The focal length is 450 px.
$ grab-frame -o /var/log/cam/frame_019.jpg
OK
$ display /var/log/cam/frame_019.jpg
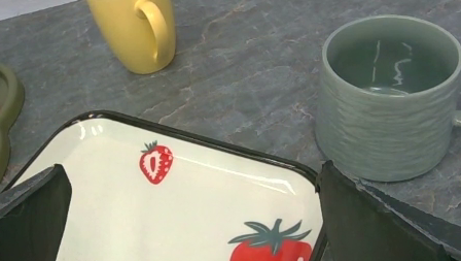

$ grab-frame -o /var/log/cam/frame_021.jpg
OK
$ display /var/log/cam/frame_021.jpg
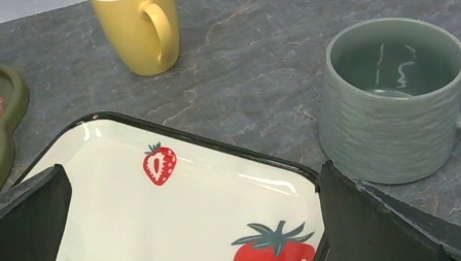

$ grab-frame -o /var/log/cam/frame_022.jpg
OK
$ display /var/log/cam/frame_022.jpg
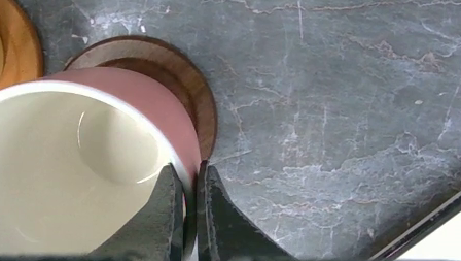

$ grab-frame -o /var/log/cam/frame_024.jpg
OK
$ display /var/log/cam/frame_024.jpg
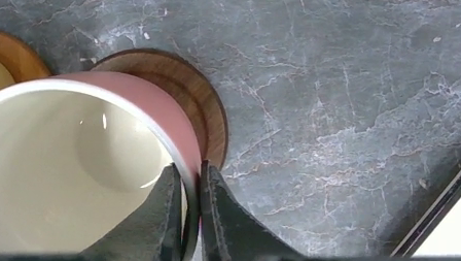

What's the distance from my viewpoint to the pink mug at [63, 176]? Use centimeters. Somewhere near 18.6 centimetres.
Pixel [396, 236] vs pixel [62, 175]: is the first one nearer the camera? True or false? false
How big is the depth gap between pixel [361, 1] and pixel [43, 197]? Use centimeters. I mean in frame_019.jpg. Roughly 38.0 centimetres.
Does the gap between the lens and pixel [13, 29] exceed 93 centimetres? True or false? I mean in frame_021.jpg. false
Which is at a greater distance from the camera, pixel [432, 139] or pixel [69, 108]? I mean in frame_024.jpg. My answer is pixel [432, 139].
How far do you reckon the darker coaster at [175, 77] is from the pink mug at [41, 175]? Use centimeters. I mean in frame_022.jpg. 8.4 centimetres
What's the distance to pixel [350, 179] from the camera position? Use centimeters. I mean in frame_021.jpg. 12.7 centimetres or so.
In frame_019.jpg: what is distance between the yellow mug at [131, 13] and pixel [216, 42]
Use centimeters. Roughly 11.7 centimetres.
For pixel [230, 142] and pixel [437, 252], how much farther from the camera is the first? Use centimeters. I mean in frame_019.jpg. It's 31.0 centimetres farther away.
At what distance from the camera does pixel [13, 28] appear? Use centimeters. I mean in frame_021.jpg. Pixel [13, 28] sits about 60.0 centimetres away.
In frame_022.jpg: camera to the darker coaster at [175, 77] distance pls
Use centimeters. 22.7 centimetres.
